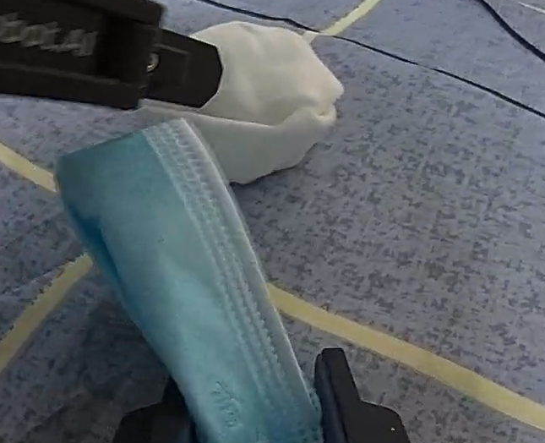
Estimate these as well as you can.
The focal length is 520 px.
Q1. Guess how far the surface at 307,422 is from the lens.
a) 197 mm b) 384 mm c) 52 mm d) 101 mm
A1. d)

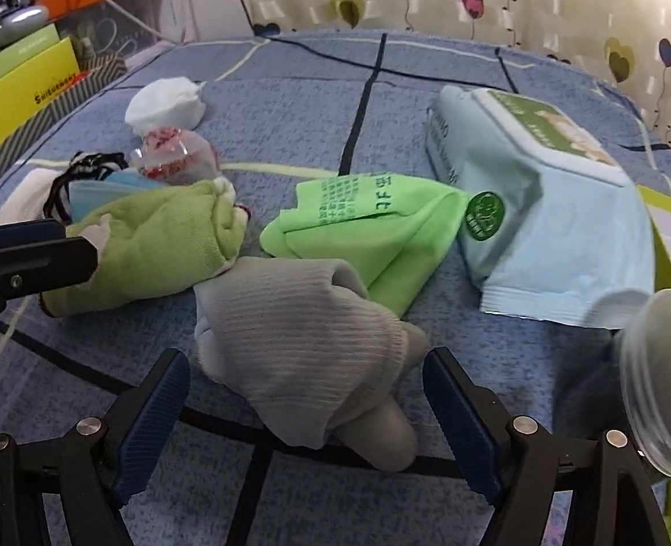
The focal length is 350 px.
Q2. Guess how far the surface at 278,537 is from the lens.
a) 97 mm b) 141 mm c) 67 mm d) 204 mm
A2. a)

